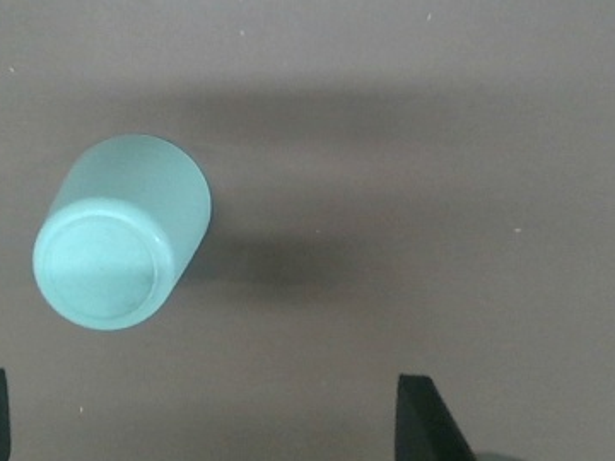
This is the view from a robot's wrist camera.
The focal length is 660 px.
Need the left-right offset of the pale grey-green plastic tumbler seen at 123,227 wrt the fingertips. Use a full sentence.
Seen from the wrist camera, the pale grey-green plastic tumbler seen at 123,227 is offset from the fingertips by 1.5 in to the left.
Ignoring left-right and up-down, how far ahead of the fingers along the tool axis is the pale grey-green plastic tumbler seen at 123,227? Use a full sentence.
Looking down the gripper's axis, the fingertips are behind the pale grey-green plastic tumbler seen at 123,227 by 3.9 in.
